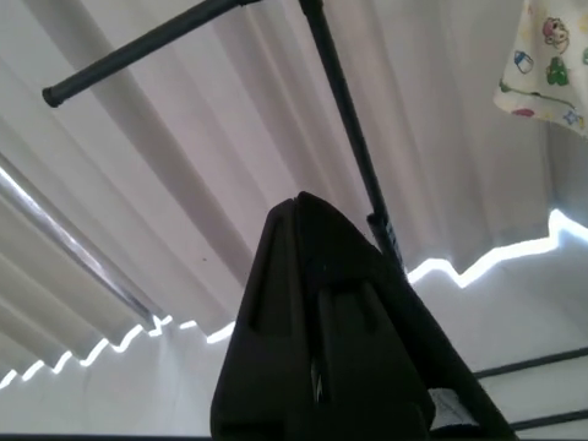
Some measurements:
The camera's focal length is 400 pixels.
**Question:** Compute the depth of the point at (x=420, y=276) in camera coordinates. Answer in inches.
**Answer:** 54.5 inches.

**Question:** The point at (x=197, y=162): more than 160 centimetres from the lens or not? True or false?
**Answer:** False.

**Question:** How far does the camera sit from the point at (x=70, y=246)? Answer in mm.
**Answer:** 1151 millimetres.

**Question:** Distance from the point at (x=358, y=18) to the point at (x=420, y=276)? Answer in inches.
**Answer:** 33.9 inches.

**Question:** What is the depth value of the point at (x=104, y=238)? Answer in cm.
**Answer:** 112.1 centimetres.

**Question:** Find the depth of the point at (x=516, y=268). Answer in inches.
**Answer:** 51.3 inches.

